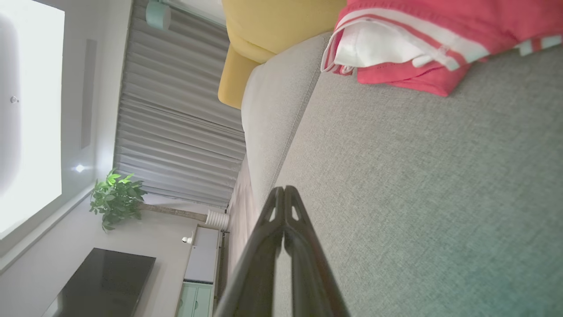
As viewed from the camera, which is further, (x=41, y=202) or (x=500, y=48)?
(x=41, y=202)

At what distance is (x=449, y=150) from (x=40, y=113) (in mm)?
3499

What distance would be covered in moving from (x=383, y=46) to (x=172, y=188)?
4.33m

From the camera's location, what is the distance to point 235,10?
0.83m

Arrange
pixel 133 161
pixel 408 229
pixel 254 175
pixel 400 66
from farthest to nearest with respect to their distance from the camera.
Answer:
pixel 133 161 → pixel 254 175 → pixel 400 66 → pixel 408 229

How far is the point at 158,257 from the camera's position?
2797mm

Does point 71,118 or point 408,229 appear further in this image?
point 71,118

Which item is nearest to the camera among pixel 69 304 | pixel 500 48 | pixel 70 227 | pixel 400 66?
pixel 500 48

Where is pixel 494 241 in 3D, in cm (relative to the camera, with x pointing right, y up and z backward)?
(9.8, -3.0, -9.6)

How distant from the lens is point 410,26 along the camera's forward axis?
128 millimetres

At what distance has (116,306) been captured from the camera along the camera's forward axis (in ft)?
6.73

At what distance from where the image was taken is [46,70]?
2.12 meters

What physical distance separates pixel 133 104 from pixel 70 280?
2449 millimetres

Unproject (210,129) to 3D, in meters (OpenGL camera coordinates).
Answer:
(-1.187, 0.773, -3.599)

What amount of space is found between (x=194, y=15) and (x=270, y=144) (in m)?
3.33

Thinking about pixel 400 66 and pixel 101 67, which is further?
pixel 101 67

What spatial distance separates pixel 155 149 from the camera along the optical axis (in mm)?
3591

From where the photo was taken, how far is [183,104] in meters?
3.37

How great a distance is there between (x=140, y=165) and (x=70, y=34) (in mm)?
1973

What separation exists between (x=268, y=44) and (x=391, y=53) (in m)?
1.27

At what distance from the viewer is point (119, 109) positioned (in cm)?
325.5

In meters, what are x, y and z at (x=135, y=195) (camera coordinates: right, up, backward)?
(-2.070, -0.277, -3.038)

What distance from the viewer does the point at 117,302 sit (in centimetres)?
208.4
